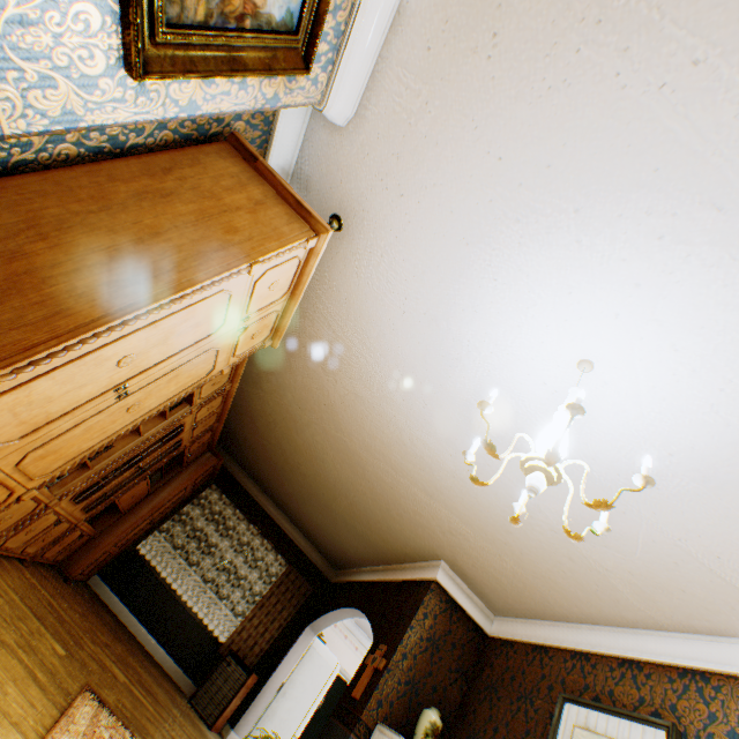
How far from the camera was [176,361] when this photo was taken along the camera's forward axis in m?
2.32

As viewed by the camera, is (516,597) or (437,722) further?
(516,597)

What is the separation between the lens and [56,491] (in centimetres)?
330

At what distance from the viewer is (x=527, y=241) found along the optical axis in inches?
91.1

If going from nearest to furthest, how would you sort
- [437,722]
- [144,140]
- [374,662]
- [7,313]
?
[7,313]
[144,140]
[437,722]
[374,662]

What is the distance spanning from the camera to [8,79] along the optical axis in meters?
1.22

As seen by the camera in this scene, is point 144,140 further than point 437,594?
No

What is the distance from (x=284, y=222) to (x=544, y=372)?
2.09 m

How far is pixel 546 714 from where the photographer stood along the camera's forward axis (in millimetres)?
3707

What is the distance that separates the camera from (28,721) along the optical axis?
188cm

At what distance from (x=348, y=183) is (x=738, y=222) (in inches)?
91.4

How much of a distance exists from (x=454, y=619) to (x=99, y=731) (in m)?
4.05

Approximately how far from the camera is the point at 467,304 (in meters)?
2.80

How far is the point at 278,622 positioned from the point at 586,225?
8.57m

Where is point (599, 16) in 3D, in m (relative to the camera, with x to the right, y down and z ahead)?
(1.02, -1.57, 1.64)

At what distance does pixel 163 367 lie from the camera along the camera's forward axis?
2250 millimetres

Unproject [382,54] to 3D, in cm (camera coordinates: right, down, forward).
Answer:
(8, -190, 224)

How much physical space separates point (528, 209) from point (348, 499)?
5000mm

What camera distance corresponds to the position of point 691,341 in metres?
2.08

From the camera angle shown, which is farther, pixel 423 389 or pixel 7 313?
pixel 423 389

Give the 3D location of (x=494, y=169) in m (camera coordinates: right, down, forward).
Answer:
(0.75, -1.20, 2.21)

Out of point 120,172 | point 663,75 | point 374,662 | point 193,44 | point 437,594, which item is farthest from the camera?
point 437,594

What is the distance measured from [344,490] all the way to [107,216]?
16.2 feet
